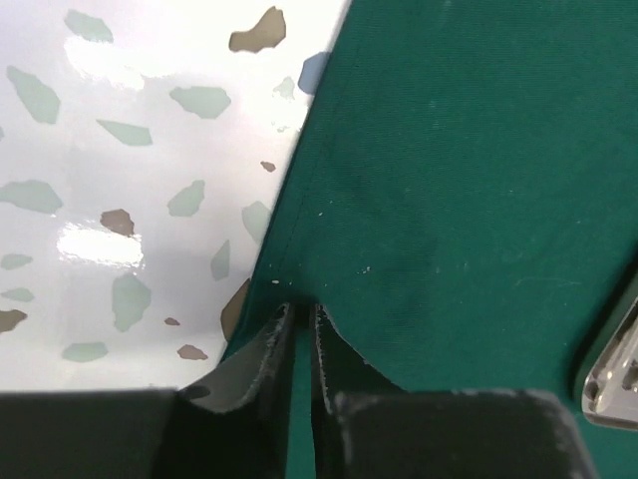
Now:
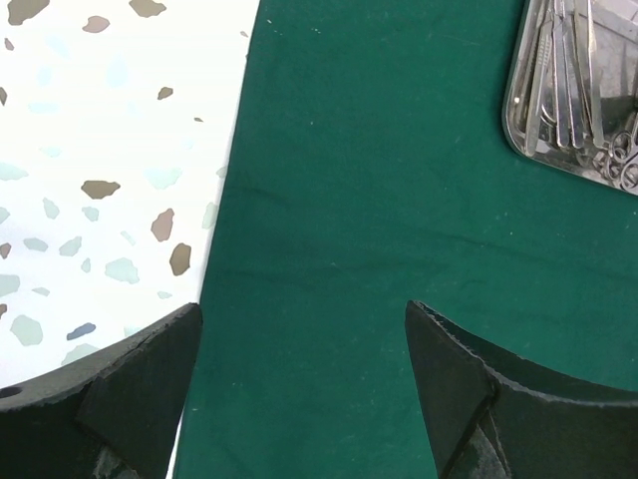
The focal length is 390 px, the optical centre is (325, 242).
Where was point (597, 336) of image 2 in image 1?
out of view
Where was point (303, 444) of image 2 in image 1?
out of view
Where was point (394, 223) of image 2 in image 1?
out of view
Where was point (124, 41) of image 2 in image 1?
out of view
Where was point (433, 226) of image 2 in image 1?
out of view
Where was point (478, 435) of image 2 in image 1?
on the gripper
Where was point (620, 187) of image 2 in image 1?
out of view
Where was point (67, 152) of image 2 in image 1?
out of view
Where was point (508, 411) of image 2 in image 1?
on the gripper
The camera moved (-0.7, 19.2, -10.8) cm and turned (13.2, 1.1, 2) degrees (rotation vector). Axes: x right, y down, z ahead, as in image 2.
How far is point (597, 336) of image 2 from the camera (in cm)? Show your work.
Match in image 1: out of view, so can't triangulate
Depth ≈ 36.0 cm
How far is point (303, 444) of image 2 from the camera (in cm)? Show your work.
Match in image 1: out of view, so can't triangulate
Depth ≈ 27.6 cm
